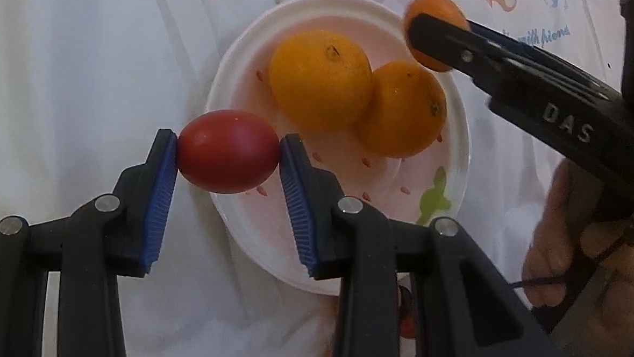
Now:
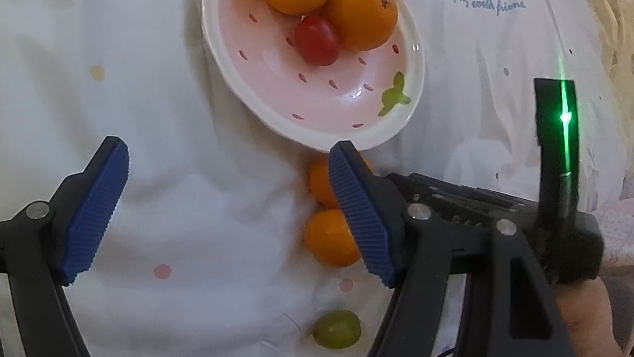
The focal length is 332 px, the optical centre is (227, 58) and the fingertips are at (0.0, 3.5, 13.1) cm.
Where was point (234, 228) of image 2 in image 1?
out of view
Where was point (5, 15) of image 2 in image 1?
out of view
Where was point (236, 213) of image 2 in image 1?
[258, 345]
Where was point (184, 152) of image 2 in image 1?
[200, 307]
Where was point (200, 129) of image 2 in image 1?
[216, 289]
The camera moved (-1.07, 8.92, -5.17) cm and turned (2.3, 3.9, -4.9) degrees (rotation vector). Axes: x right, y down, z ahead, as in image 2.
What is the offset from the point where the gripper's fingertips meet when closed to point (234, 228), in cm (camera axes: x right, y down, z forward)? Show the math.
Same point in image 1: out of view, so can't triangulate
Depth by eye: about 18.7 cm
Right of the camera: about 0.4 cm
Down from the camera: about 10.5 cm
Offset = (right, down, depth) - fingertips = (0.4, 10.5, 18.7) - (0.0, 3.5, 13.1) = (0.4, 7.0, 5.6) cm
Between the fingers? no
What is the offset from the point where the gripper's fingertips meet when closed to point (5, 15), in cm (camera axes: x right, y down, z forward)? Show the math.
Same point in image 1: out of view, so can't triangulate
Depth by eye: about 18.5 cm
Right of the camera: about -14.9 cm
Down from the camera: about -2.8 cm
Offset = (right, down, depth) - fingertips = (-14.9, -2.8, 18.5) - (0.0, 3.5, 13.1) = (-14.9, -6.3, 5.4) cm
Between the fingers? no
